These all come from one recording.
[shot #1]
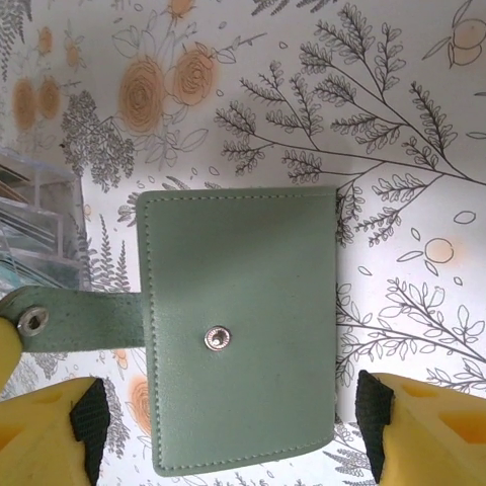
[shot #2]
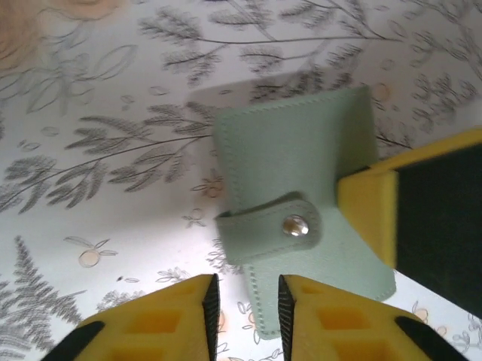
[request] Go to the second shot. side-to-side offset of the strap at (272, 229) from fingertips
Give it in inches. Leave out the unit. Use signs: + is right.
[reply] 0.4
